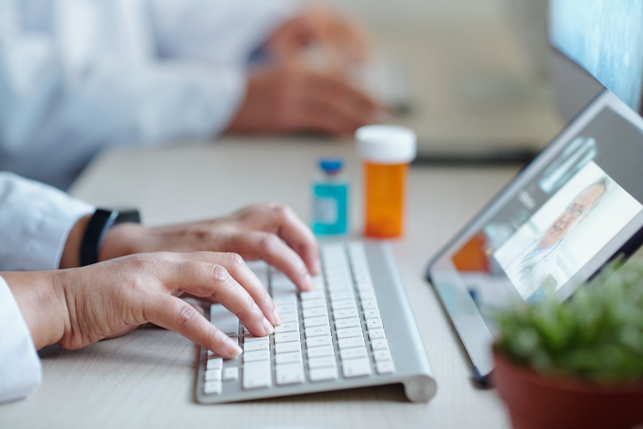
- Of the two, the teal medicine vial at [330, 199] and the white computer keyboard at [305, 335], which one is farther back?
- the teal medicine vial
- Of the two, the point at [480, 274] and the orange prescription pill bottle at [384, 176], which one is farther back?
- the orange prescription pill bottle at [384, 176]
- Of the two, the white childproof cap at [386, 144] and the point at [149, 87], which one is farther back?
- the point at [149, 87]
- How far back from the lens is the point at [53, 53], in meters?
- about 0.911m
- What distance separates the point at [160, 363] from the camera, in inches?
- about 19.8in
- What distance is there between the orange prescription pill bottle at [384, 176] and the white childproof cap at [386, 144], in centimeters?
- about 3.1cm
